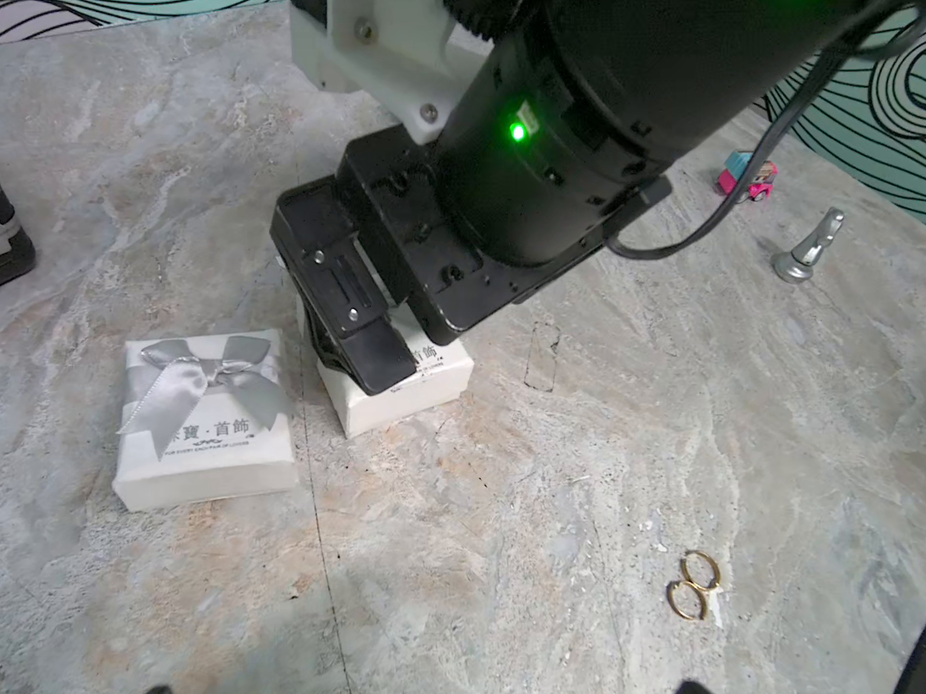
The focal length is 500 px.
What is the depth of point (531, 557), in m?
0.26
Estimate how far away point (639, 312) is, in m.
0.37
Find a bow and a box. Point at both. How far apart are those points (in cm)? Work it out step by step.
Bow: at (174, 376), depth ≈ 22.8 cm
Box: at (228, 453), depth ≈ 21.9 cm
Difference across the image ≈ 4.3 cm
Depth difference = 22.8 - 21.9 = 0.9 cm
Distance = √(difference across the image² + depth difference²) = √(4.3² + 0.9²) = 4.4 cm
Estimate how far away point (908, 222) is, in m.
0.49
